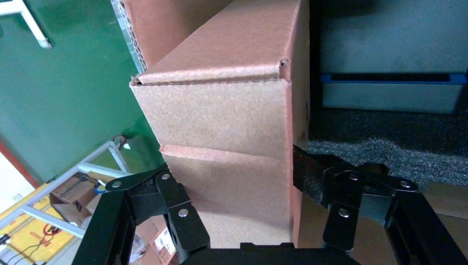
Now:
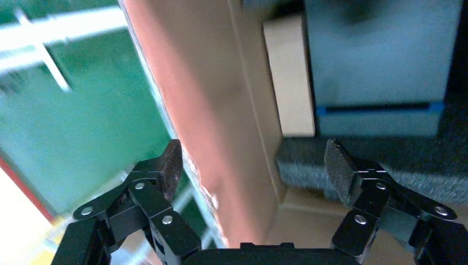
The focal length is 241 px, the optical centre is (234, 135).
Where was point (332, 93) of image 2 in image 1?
[340, 57]
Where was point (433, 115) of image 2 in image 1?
[453, 88]
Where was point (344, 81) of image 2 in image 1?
[356, 43]
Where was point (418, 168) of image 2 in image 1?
[430, 146]
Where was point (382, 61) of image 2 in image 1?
[404, 20]
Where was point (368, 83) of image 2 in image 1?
[383, 47]
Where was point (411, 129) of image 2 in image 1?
[425, 103]
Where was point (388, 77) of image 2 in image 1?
[409, 39]
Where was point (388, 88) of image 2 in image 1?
[406, 53]
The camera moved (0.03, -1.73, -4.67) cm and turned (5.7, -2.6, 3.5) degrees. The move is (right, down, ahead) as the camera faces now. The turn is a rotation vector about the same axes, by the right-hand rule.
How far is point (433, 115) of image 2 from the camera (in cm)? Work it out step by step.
Same point in image 1: (453, 88)
Lens distortion: small
Without the rotation = (453, 88) rotated by (-5.7, 2.6, -3.5) degrees = (467, 97)
Shift in x = 467 − 433 = 34 px
Pixels from centre = 467 − 234 = 233 px
Depth = (focal length × move right − pixels from centre × move ahead) ÷ shift = (241 × 0.03 − 233 × (-4.67)) ÷ 34 = (7.23 − (-1088.11)) ÷ 34 = 1095.34 ÷ 34 = 32.2 cm
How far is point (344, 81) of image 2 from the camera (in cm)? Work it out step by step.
Same point in image 1: (356, 43)
Lens distortion: small
Without the rotation = (356, 43) rotated by (-5.7, 2.6, -3.5) degrees = (360, 60)
Shift in y = 60 − 81 = -21 px
Pixels from centre = 60 − 135 = -75 px
Depth = (focal length × move down − pixels from centre × move ahead) ÷ shift = (241 × (-1.73) − (-75) × (-4.67)) ÷ (-21) = (-416.93 − 350.25) ÷ (-21) = -767.18 ÷ (-21) = 36.5 cm
